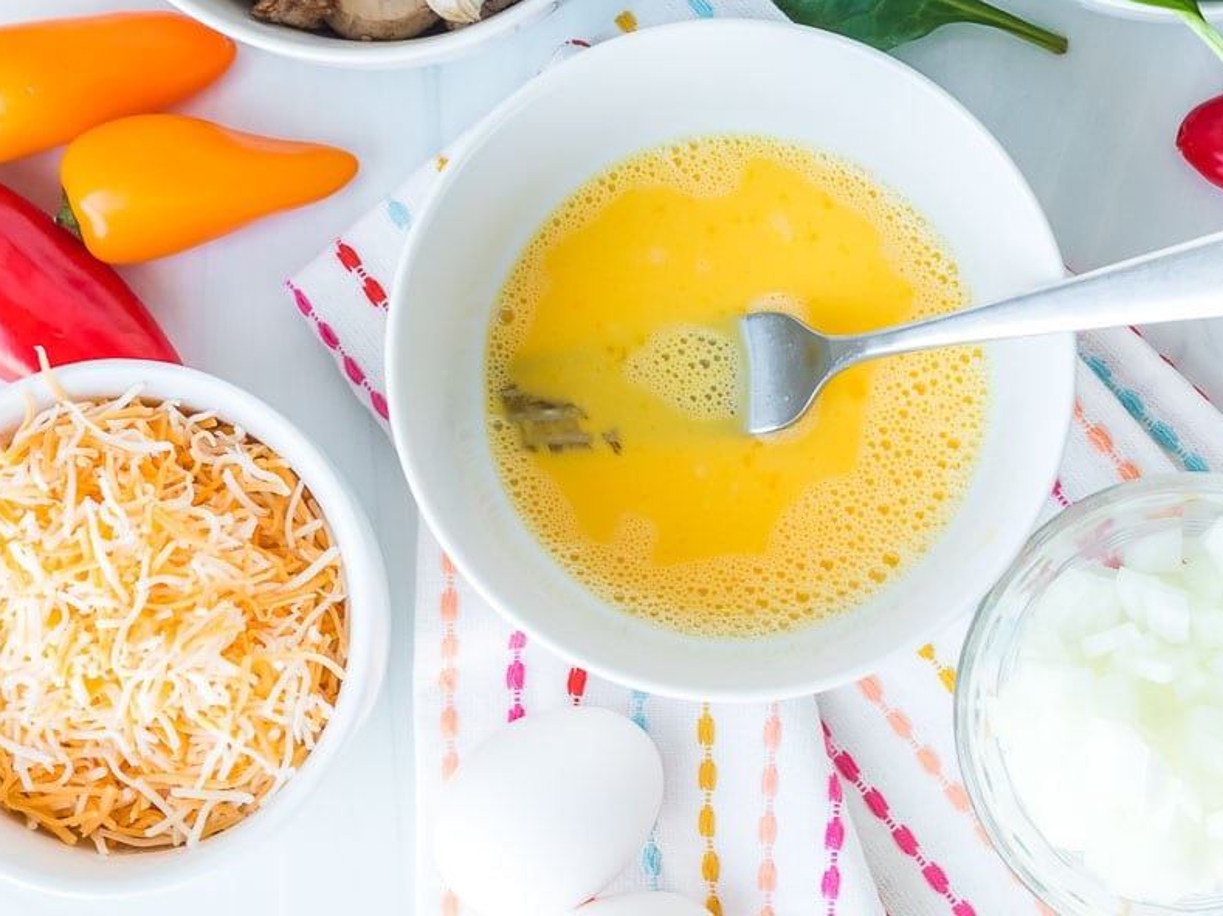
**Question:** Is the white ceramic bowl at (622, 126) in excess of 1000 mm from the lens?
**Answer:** No

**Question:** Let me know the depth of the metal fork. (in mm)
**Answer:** Approx. 499 mm

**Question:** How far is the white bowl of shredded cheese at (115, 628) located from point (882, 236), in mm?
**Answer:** Approx. 187 mm

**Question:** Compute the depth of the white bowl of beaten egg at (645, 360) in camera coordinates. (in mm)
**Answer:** Approx. 556 mm

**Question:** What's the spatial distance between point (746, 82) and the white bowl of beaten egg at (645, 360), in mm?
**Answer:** Approx. 66 mm

